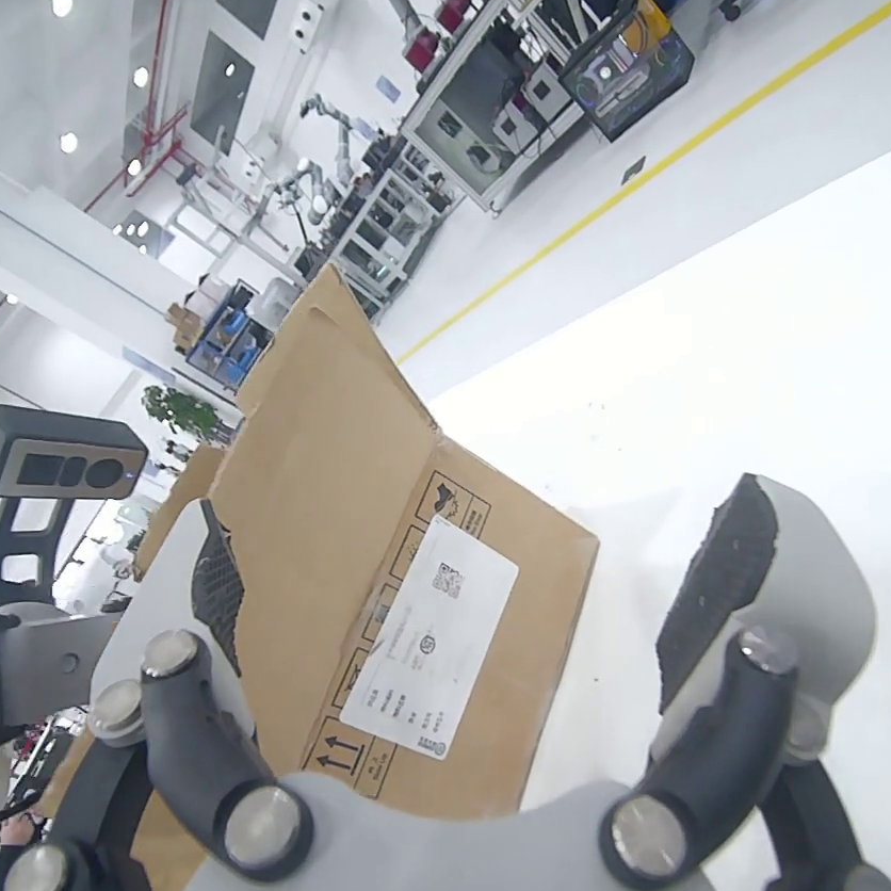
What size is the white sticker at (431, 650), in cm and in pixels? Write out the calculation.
Real size ≈ 12.9 cm
Opposite edges: (390, 740), (481, 542)
Size in the image = √((481 − 390)² + (740 − 542)²) = 218 px
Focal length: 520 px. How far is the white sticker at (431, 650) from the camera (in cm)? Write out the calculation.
Depth = focal length × real size / size in the image = 520 × 12.9 / 218 = 30.8 cm
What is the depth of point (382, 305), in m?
5.462
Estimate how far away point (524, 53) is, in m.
3.210
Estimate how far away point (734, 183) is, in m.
1.529
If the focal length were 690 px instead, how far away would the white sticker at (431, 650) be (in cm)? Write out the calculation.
Depth = focal length × real size / size in the image = 690 × 12.9 / 218 = 40.8 cm
